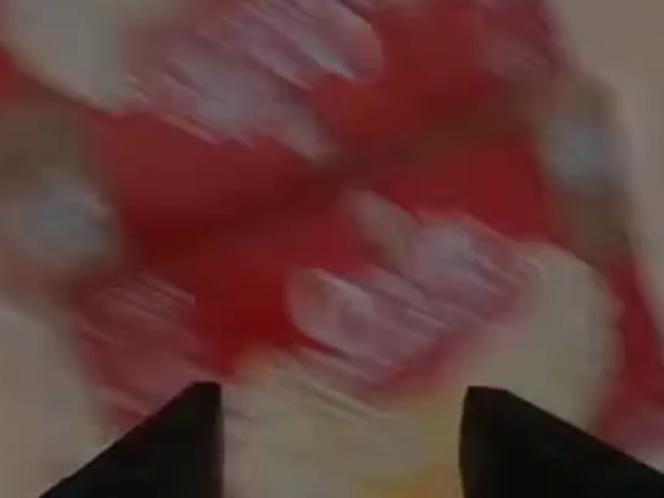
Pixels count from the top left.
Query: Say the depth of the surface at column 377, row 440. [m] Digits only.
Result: 0.212
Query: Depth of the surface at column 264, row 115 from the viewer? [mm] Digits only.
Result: 204
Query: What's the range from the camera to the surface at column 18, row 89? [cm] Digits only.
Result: 18.4
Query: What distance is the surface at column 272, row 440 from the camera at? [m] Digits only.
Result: 0.202
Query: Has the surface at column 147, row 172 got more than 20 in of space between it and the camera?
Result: no
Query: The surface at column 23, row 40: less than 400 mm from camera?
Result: yes
